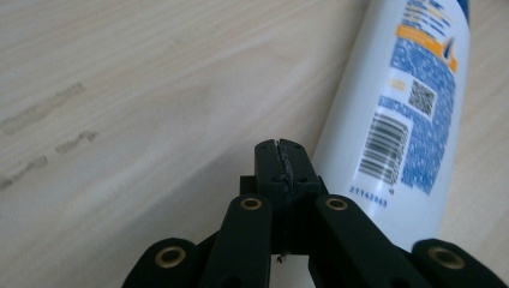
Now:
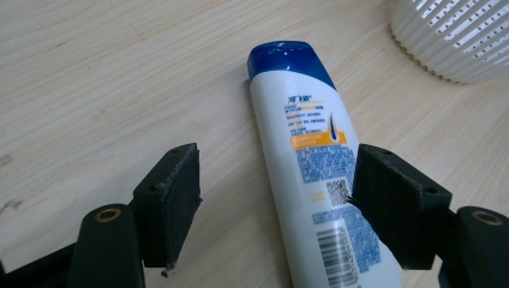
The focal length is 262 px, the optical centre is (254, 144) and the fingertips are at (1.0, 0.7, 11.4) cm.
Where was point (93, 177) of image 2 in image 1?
[172, 108]
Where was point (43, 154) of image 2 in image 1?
[117, 83]
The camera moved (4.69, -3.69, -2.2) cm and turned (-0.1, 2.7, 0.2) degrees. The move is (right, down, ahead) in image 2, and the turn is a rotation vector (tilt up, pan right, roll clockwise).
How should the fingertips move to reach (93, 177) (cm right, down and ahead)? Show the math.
Match in image 1: (172, 108)
Lens distortion: small
Corrected for the turn = (172, 108) rotated by (0.1, -2.7, -0.2) degrees = (158, 107)
Shift in y = 107 - 177 = -70 px
Pixels from centre = 107 - 144 = -37 px
Depth = (focal length * move down - pixels from centre * move ahead) / shift = (262 * (-3.69) - (-37) * (-2.2)) / (-70) = (-966.78 - 81.4) / (-70) = -1048.18 / (-70) = 15.0 cm
Right of the camera: about -9.4 cm
Down from the camera: about 1.9 cm
From the fingertips = (right, down, depth) - fingertips = (-9.4, 1.9, 15.0) - (1.0, 0.7, 11.4) = (-10.4, 1.2, 3.6) cm
Between the fingers? no
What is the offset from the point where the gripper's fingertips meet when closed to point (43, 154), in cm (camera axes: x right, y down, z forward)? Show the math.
Match in image 1: (117, 83)
Lens distortion: small
Corrected for the turn = (117, 83) rotated by (0.1, -2.7, -0.2) degrees = (101, 81)
Shift in y = 81 - 154 = -73 px
Pixels from centre = 81 - 144 = -63 px
Depth = (focal length * move down - pixels from centre * move ahead) / shift = (262 * (-3.69) - (-63) * (-2.2)) / (-73) = (-966.78 - 138.6) / (-73) = -1105.38 / (-73) = 15.1 cm
Right of the camera: about -12.3 cm
Down from the camera: about 0.6 cm
From the fingertips = (right, down, depth) - fingertips = (-12.3, 0.6, 15.1) - (1.0, 0.7, 11.4) = (-13.3, -0.1, 3.7) cm
Between the fingers? no
